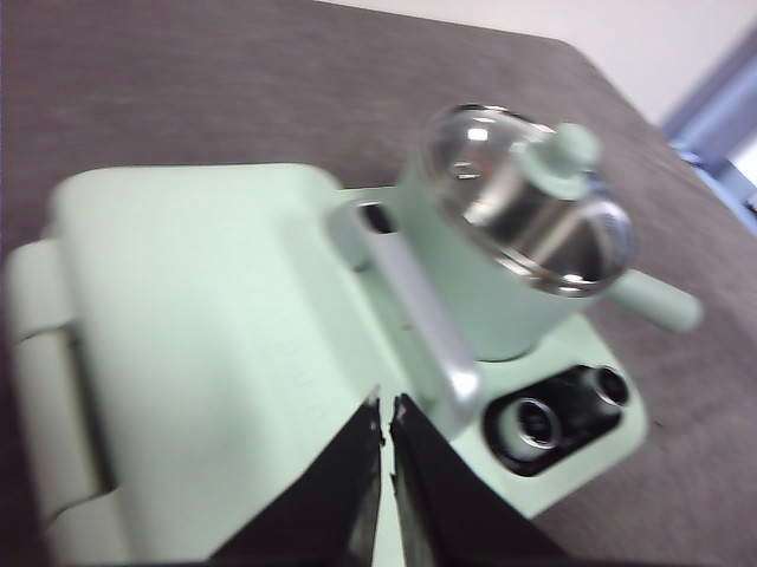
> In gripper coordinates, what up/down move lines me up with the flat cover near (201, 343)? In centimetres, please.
Down: 4.3 cm.
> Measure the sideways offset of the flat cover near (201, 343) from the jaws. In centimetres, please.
Left: 8.8 cm.
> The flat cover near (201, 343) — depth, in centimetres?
25.2 cm.
